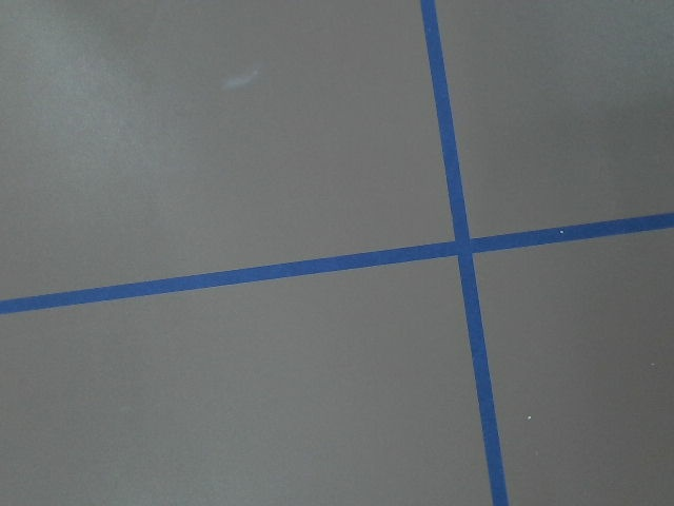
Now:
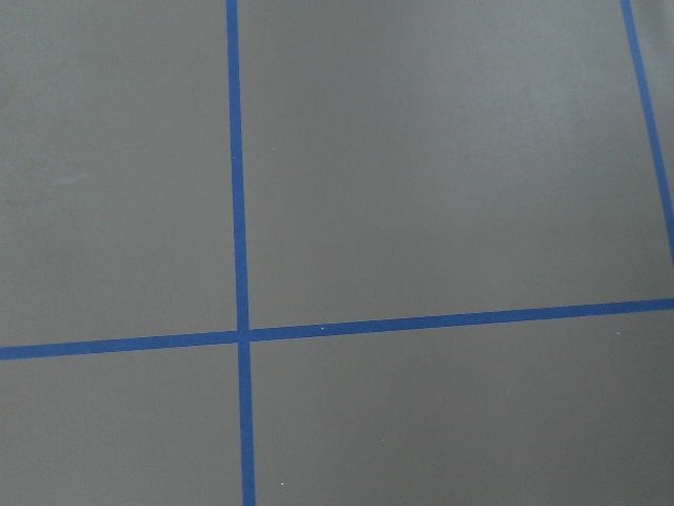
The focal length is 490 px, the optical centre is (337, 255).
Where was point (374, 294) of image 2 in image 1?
[624, 185]
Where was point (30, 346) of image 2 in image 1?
[224, 273]
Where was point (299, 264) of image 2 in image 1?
[524, 154]
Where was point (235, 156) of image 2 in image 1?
[430, 28]
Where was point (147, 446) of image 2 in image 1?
[367, 377]
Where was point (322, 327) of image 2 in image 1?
[561, 230]
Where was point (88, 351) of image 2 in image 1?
[288, 275]
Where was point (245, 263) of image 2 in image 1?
[457, 159]
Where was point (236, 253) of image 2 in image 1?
[444, 148]
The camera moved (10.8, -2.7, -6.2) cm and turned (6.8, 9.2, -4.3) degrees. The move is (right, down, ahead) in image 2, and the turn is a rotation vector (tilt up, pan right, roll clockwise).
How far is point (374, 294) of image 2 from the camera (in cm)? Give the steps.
Same point in image 1: (624, 185)
Lens distortion: small
Without the rotation = (624, 185) rotated by (-6.8, -9.2, 4.3) degrees = (527, 264)
Parallax in x = 527 − 374 = 153 px
Pixels from centre = 527 − 337 = 190 px
Depth = (focal length × move right − pixels from centre × move ahead) ÷ parallax = (490 × 10.8 − 190 × (-6.2)) ÷ 153 = (5292 − (-1178)) ÷ 153 = 6470 ÷ 153 = 42.3 cm
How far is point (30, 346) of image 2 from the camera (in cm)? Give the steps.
Same point in image 1: (224, 273)
Lens distortion: small
Without the rotation = (224, 273) rotated by (-6.8, -9.2, 4.3) degrees = (132, 322)
Parallax in x = 132 − 30 = 102 px
Pixels from centre = 132 − 337 = -205 px
Depth = (focal length × move right − pixels from centre × move ahead) ÷ parallax = (490 × 10.8 − (-205) × (-6.2)) ÷ 102 = (5292 − 1271) ÷ 102 = 4021 ÷ 102 = 39.4 cm
